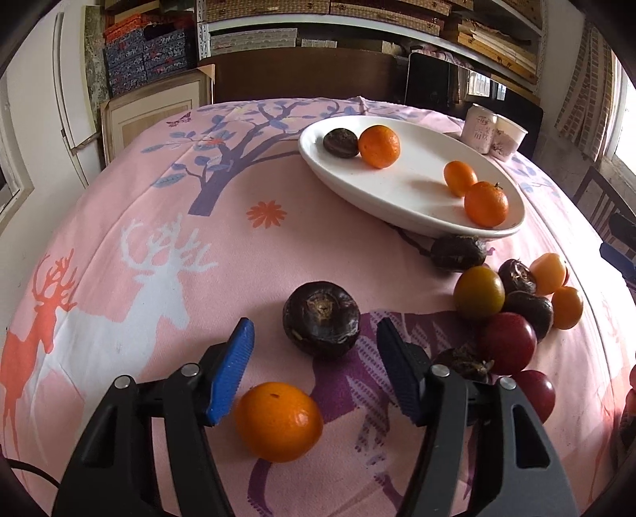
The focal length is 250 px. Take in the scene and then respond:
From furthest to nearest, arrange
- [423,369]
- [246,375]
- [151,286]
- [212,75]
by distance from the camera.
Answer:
[212,75] → [151,286] → [246,375] → [423,369]

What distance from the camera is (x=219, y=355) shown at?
0.260 ft

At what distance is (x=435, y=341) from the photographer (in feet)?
0.427

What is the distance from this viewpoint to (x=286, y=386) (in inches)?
3.49

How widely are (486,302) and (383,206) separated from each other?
90 millimetres

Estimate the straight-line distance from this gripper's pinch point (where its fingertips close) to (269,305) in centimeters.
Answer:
3.1

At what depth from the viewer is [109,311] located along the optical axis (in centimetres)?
12.4

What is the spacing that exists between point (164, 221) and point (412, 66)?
112.4 centimetres

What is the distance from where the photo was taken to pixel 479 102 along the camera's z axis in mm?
1542

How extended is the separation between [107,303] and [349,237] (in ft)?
0.622

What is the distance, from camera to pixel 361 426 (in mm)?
100

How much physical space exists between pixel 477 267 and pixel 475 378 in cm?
7.1

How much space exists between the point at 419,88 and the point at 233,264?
1.134 m

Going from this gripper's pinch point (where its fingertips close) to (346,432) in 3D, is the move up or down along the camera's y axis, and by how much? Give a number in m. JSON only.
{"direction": "down", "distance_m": 0.048}

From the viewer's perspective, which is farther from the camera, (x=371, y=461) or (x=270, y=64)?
(x=270, y=64)

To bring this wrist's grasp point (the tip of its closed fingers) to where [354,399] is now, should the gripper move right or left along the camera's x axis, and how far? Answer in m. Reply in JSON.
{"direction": "right", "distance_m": 0.021}

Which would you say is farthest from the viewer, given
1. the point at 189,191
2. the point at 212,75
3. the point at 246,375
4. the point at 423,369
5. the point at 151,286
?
the point at 212,75

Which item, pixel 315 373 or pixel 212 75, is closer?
pixel 315 373

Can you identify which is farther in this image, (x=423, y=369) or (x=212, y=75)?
(x=212, y=75)

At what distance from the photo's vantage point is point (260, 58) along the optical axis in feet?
2.515

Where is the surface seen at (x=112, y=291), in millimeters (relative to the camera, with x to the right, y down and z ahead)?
(-149, 22, 134)

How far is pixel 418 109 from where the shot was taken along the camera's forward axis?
48.1 cm

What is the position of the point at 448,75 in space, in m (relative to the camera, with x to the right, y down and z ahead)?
(1.340, -1.867, 1.631)

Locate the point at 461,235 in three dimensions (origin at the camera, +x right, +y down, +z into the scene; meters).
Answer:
(0.098, -0.018, 0.141)

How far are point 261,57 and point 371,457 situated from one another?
1.218 metres

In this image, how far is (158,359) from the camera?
11.2cm

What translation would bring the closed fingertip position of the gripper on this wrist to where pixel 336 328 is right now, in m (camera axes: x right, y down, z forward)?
(0.011, -0.003, -0.017)
